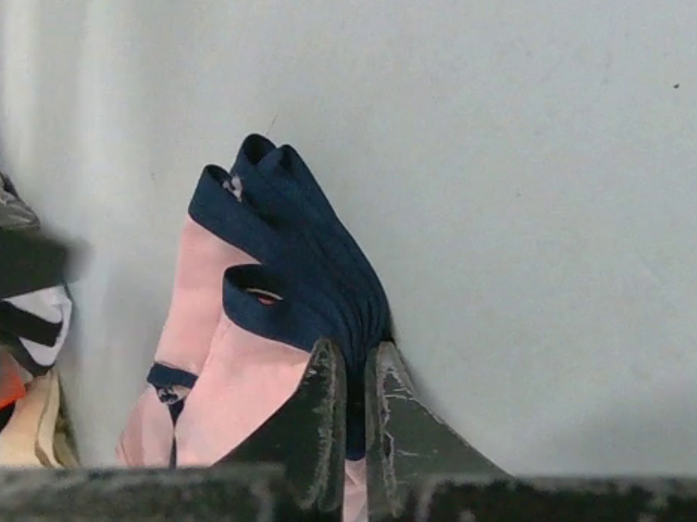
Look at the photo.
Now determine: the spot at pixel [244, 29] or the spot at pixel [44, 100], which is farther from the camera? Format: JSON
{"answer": "spot at pixel [44, 100]"}
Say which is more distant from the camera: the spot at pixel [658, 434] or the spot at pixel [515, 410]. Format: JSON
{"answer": "spot at pixel [515, 410]"}
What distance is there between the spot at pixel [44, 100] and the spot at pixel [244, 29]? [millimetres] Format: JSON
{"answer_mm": 206}
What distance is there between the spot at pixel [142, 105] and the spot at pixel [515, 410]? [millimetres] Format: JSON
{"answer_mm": 174}
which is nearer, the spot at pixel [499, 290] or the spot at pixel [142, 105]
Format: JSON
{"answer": "spot at pixel [499, 290]"}
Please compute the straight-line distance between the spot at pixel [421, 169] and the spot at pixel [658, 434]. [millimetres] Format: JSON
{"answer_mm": 66}
